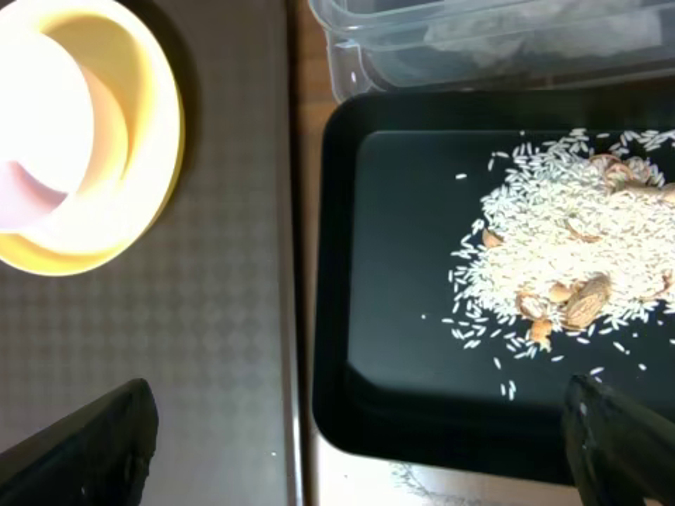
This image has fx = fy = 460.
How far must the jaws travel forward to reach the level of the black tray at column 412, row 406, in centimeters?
Estimated 13.4cm.
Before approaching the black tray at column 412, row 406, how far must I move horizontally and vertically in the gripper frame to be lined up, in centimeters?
Move 3.6cm right and 12.3cm down.
